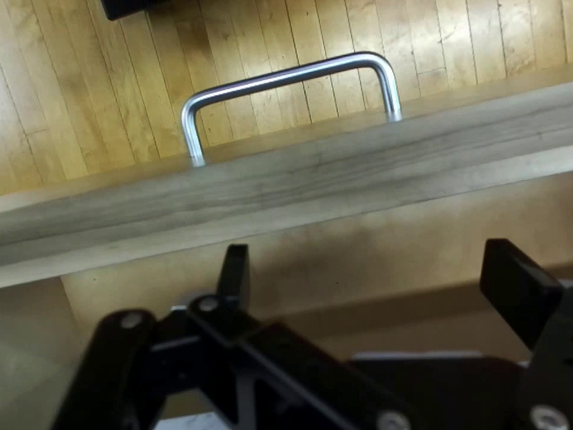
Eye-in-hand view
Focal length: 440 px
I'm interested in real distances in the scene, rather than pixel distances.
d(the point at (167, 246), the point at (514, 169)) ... 132 mm
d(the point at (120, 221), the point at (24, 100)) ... 1007 mm
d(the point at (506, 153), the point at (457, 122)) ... 21 mm
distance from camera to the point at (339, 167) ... 158 mm
